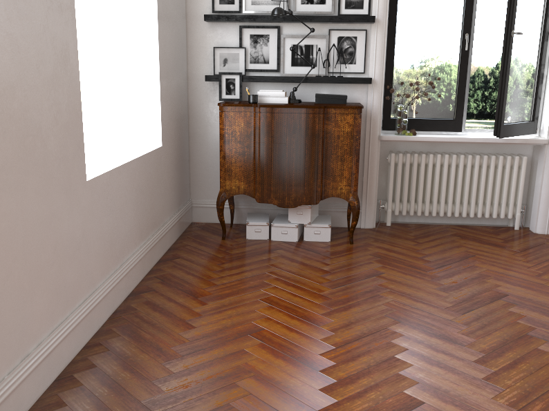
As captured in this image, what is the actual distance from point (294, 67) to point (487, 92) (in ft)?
14.1

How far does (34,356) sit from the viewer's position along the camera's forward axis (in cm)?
274

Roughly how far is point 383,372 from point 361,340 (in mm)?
394

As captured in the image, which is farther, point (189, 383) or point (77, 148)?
point (77, 148)

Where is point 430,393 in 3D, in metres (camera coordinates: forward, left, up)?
(2.88, -0.74, -0.90)

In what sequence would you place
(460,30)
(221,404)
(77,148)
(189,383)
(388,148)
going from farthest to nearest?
1. (388,148)
2. (460,30)
3. (77,148)
4. (189,383)
5. (221,404)

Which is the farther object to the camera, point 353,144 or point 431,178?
point 431,178

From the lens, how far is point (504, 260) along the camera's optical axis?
5032 millimetres

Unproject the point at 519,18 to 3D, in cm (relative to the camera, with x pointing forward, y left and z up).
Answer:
(537, -211, 160)

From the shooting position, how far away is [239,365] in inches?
124

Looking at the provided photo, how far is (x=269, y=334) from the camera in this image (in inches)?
139

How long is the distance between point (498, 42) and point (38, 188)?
7.61 meters

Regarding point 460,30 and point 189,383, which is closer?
point 189,383

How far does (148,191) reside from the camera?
4602 mm

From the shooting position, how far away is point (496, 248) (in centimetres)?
537

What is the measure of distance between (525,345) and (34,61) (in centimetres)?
294

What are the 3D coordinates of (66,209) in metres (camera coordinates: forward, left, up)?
(3.12, 1.06, -0.02)

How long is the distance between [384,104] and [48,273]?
3.99 metres

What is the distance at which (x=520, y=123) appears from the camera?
5686mm

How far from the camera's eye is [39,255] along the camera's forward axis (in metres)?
2.82

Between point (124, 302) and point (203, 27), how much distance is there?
2.90 m

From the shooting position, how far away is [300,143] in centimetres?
520

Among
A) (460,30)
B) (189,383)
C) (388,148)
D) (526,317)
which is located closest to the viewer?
(189,383)
